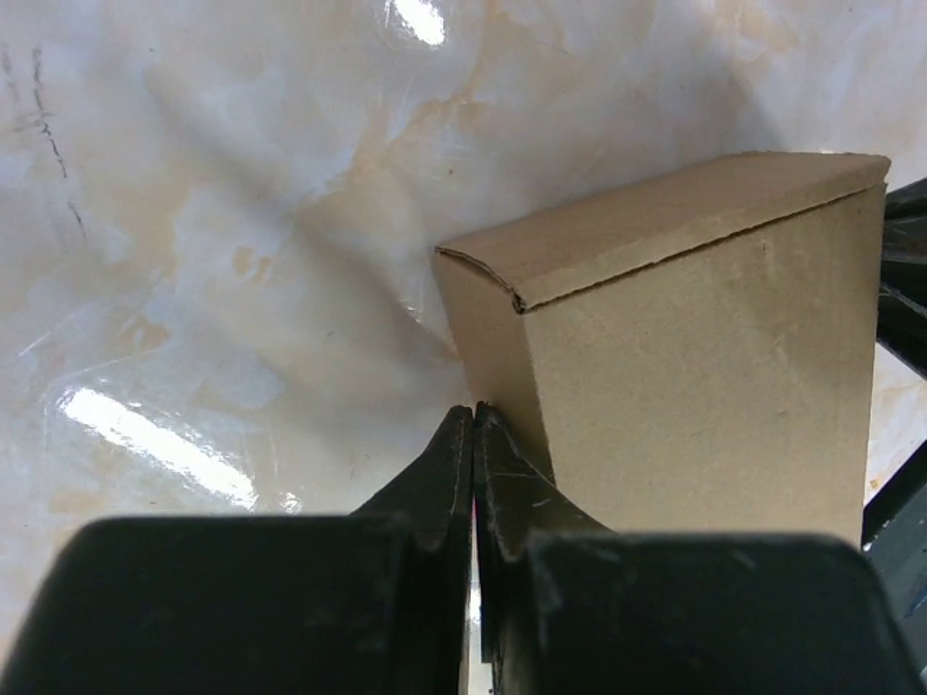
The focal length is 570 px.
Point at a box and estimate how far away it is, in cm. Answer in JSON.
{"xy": [668, 333], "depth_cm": 11.6}
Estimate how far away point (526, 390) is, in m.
0.12
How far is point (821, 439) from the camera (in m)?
0.14
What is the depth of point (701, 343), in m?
0.12
